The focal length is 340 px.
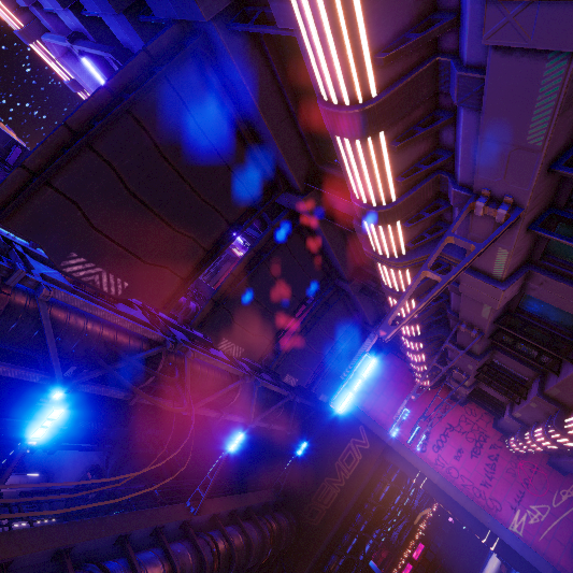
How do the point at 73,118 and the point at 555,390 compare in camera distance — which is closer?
the point at 73,118

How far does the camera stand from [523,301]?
23.6ft

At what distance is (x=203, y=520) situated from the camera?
47.7 ft

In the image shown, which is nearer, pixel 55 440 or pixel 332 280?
pixel 332 280

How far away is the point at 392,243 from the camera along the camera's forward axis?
609 cm

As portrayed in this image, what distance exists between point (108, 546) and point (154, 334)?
631cm

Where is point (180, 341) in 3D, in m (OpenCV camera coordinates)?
(-3.31, 1.68, 11.08)

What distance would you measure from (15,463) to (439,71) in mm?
10237

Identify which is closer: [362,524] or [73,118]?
[73,118]

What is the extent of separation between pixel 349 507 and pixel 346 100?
2391 centimetres

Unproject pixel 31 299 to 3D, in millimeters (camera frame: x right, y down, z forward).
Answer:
(-5593, 250, 7848)

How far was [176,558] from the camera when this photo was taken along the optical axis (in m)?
11.9

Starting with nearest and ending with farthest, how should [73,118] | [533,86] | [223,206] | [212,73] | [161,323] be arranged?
1. [533,86]
2. [73,118]
3. [212,73]
4. [223,206]
5. [161,323]

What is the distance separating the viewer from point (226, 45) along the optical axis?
17.1 feet

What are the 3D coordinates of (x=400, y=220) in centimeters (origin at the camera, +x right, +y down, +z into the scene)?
(192, -111, 562)

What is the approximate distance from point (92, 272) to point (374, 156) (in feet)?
17.6

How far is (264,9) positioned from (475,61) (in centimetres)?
318

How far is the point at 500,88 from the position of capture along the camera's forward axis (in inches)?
117

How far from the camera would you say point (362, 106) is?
361 cm

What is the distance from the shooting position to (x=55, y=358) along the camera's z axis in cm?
817

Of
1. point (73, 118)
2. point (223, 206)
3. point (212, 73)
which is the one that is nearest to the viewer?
point (73, 118)

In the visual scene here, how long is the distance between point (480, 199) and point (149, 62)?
17.7 feet

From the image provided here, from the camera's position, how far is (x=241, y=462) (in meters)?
23.8
